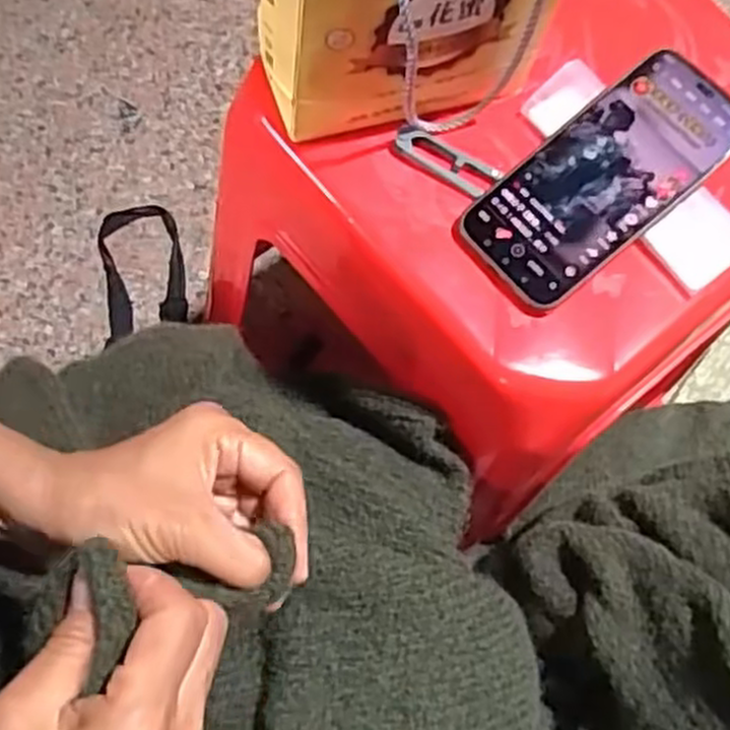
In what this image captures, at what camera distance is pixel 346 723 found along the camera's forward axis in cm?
43.7

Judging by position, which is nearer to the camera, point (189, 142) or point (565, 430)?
point (565, 430)

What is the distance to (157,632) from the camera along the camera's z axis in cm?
28.6

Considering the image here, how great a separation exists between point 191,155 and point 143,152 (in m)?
0.06

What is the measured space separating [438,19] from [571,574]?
1.320 ft

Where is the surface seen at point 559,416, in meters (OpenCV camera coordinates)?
(0.110, 0.029, 0.461)

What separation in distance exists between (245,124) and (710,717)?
0.48m

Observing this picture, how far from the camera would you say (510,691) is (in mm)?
473

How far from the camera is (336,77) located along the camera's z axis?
43.0 centimetres

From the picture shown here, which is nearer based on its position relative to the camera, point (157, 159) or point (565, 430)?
point (565, 430)

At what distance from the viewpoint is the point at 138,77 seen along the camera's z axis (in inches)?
41.00

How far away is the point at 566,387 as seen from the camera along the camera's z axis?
0.46m

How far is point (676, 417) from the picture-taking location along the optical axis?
0.76 meters

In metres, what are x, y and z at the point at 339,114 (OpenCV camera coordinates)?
(-0.015, -0.142, 0.462)

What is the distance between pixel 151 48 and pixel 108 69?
2.59 inches

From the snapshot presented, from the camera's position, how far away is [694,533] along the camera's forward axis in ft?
1.92

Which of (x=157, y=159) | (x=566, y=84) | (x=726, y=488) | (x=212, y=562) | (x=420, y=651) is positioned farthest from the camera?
(x=157, y=159)

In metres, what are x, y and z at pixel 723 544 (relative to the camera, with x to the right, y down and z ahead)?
(0.249, 0.125, 0.571)

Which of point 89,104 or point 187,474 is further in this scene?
point 89,104

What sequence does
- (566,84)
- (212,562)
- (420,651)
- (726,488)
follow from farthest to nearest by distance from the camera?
(726,488) → (566,84) → (420,651) → (212,562)

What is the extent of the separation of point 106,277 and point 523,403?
2.124 ft

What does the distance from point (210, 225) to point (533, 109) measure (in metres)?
0.56

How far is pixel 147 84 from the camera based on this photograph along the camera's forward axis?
1.04m
